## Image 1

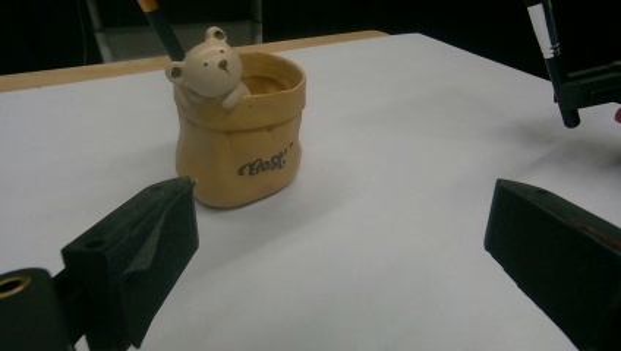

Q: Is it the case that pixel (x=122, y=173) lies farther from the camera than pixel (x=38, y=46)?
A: No
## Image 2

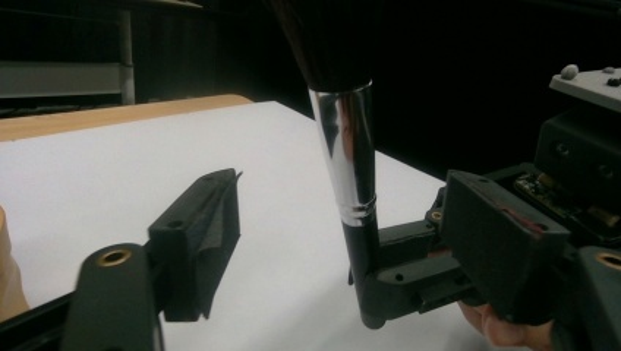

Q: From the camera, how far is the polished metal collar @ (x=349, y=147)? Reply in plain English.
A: The camera sees the polished metal collar @ (x=349, y=147) at a depth of 8.2 centimeters.
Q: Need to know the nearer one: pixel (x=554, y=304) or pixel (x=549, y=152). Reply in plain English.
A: Between pixel (x=554, y=304) and pixel (x=549, y=152), the one more in the foreground is pixel (x=554, y=304).
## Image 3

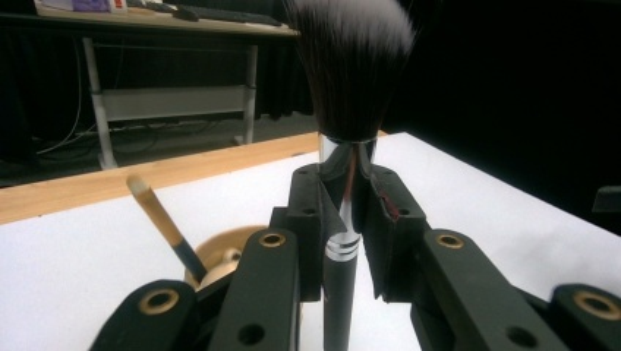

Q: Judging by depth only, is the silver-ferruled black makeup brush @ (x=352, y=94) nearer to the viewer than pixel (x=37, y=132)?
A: Yes
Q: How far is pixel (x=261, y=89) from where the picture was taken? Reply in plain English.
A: Pixel (x=261, y=89) is at a depth of 224.8 centimeters.
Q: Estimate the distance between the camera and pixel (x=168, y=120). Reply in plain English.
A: In camera coordinates, pixel (x=168, y=120) has a depth of 202.9 centimeters.
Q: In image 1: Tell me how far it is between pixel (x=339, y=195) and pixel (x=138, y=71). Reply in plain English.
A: The real-world distance between pixel (x=339, y=195) and pixel (x=138, y=71) is approximately 32.8 centimeters.
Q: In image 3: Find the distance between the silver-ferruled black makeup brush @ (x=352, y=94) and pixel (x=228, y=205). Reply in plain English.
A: Going straight from the silver-ferruled black makeup brush @ (x=352, y=94) to pixel (x=228, y=205) covers 31.1 centimeters.
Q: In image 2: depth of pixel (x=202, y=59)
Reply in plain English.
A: The distance between the lens and pixel (x=202, y=59) is 223.5 centimeters.
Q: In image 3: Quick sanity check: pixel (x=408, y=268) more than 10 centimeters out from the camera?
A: No
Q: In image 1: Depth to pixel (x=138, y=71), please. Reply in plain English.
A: Pixel (x=138, y=71) lies at roughly 39.9 centimeters from the camera.
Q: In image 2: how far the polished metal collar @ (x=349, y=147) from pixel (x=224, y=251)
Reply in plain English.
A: Going straight from the polished metal collar @ (x=349, y=147) to pixel (x=224, y=251) covers 4.2 centimeters.
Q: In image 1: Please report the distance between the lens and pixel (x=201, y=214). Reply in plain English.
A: The distance from the camera to pixel (x=201, y=214) is 20.2 centimeters.
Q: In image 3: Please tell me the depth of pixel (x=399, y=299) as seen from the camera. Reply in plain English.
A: Pixel (x=399, y=299) is at a depth of 8.1 centimeters.
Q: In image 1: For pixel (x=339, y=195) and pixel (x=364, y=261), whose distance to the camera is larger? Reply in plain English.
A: Between pixel (x=339, y=195) and pixel (x=364, y=261), the greater distance from the camera belongs to pixel (x=339, y=195).
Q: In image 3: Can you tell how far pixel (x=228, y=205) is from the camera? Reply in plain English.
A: From the look of it, pixel (x=228, y=205) is 36.6 centimeters from the camera.
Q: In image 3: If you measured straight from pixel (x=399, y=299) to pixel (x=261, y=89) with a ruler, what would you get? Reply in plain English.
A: The Euclidean distance from pixel (x=399, y=299) to pixel (x=261, y=89) measures 229.0 centimeters.
